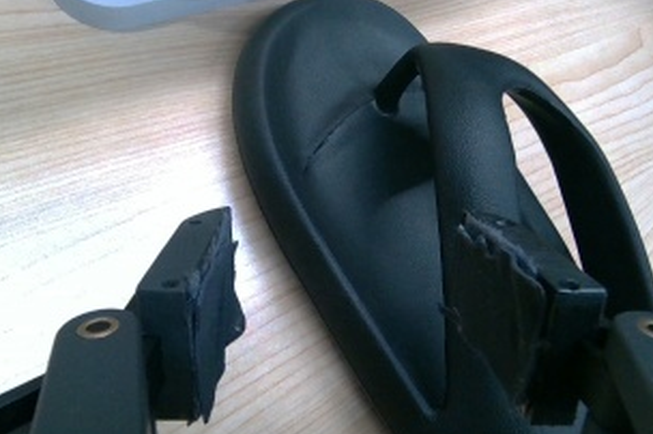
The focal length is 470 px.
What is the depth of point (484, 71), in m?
0.156
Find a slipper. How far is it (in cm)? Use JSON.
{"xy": [372, 134], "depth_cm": 18.9}
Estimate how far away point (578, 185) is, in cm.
17.5
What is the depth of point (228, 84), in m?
0.190
